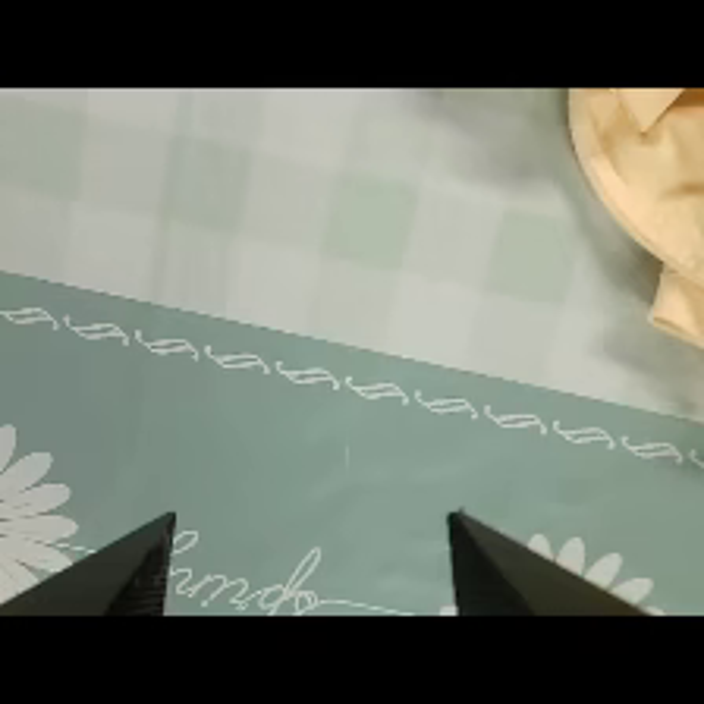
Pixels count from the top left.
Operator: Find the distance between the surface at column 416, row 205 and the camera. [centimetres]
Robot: 35 centimetres
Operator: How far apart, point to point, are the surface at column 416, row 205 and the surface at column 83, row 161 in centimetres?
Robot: 16 centimetres
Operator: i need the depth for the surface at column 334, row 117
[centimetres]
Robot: 34 centimetres
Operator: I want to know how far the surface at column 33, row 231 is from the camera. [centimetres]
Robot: 36 centimetres
